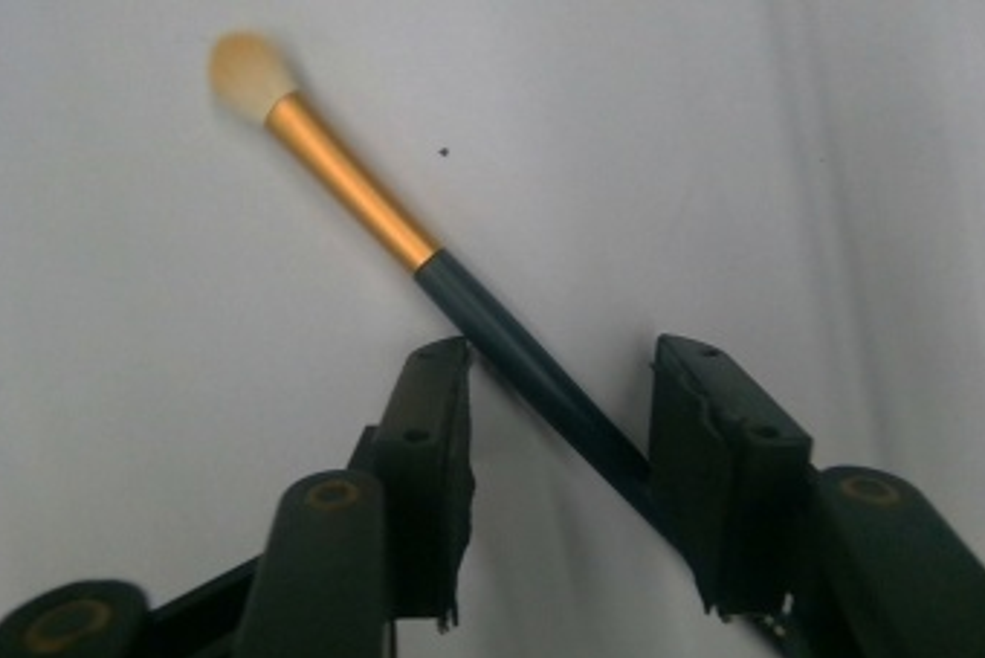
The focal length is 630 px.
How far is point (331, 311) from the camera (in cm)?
11.1
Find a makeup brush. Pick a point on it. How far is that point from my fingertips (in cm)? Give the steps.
Where the fingertips would meet: at (555, 384), depth ≈ 11.2 cm
Makeup brush: at (253, 79), depth ≈ 10.1 cm
Ahead = object depth - fingertip depth = 10.1 - 11.2 = -1.1 cm
Right of the fingertips ≈ -5.0 cm
Down from the fingertips ≈ -5.0 cm
Straight-line distance = √(ahead² + right² + down²) = √((-1.1)² + (-5.0)² + (-5.0)²) = 7.2 cm
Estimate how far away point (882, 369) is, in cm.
11.0
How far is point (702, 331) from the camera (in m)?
0.110
